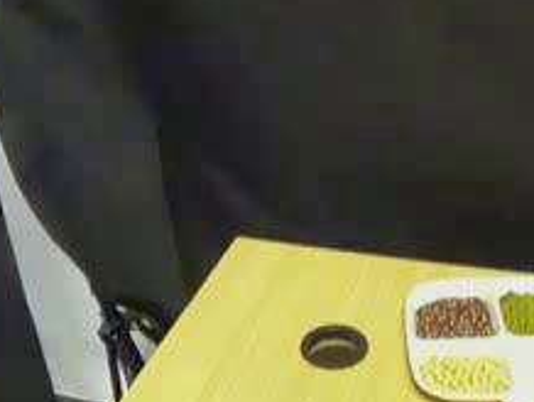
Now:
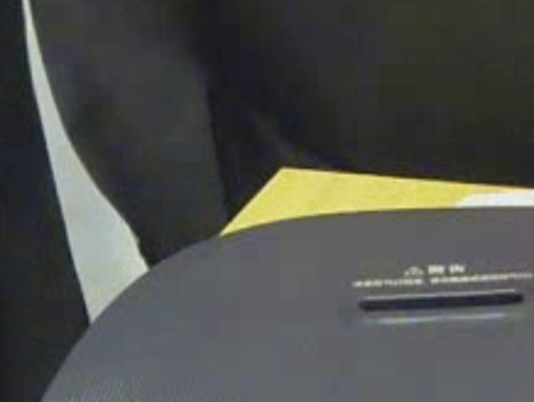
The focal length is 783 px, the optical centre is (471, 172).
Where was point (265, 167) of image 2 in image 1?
[223, 236]
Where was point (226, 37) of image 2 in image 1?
[177, 94]
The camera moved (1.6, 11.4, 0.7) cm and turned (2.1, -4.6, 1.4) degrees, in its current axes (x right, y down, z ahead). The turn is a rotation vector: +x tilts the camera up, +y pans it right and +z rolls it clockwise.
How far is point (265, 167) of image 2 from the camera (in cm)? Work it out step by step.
Same point in image 1: (223, 236)
Lens distortion: too large to triangulate
Depth by eye ≈ 94.4 cm
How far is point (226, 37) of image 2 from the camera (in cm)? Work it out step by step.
Same point in image 1: (177, 94)
Lens distortion: too large to triangulate
Depth by eye ≈ 85.7 cm
